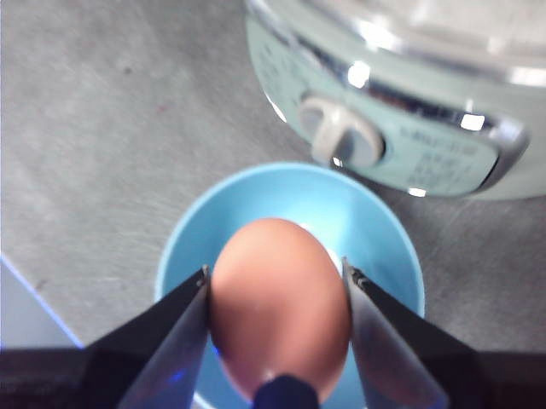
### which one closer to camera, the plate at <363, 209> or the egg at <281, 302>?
The egg, it seems.

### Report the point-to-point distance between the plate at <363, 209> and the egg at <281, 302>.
Around 9.5 centimeters.

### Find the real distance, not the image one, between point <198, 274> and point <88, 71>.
About 23.2 centimeters.

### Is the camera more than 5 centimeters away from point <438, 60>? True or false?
true

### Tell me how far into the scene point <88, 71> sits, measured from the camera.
I'd estimate 28.2 centimeters.

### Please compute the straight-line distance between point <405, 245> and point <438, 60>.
Approximately 8.8 centimeters.

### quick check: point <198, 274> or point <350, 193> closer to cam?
It looks like point <198, 274> is nearer.

